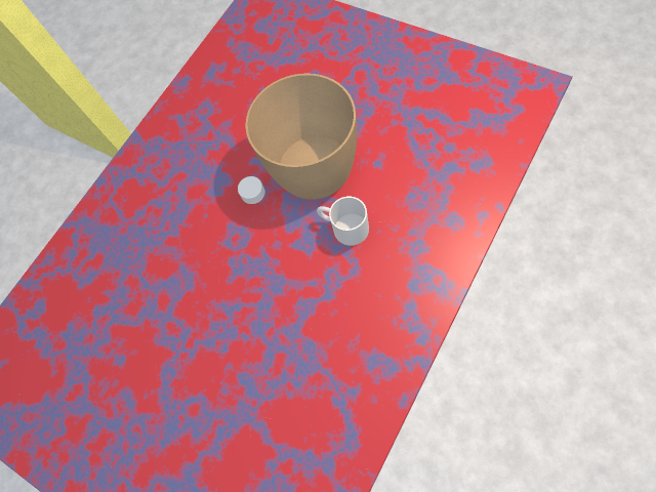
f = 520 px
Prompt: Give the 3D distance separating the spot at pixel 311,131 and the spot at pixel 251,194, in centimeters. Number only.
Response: 21.6

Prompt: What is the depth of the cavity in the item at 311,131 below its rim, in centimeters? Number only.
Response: 18.9

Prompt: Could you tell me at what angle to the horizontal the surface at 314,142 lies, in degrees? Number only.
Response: 0

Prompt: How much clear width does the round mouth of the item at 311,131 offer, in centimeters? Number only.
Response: 22.0

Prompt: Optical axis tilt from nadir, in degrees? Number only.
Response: 23

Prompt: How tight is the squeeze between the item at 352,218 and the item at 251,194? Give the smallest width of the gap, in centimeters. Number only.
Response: 15.1

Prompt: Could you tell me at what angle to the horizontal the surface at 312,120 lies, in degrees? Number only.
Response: 78

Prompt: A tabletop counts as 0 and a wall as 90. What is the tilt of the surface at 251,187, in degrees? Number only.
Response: 0

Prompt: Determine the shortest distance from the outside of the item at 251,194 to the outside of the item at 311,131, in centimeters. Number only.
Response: 3.2

